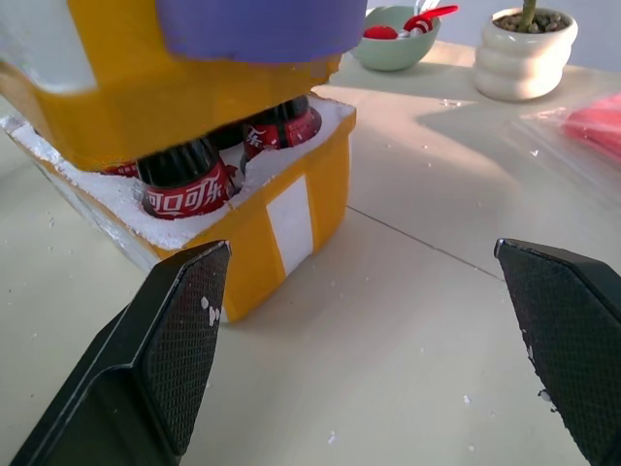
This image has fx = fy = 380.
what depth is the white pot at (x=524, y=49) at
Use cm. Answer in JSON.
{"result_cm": 40.9}
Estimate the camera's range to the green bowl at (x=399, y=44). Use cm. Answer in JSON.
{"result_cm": 49.1}
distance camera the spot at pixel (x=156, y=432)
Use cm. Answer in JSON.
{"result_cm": 6.3}
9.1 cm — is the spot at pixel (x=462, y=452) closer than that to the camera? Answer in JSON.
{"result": false}
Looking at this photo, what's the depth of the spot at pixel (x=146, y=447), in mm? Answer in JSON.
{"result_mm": 62}
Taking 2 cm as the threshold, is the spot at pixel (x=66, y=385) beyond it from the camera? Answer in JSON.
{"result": true}
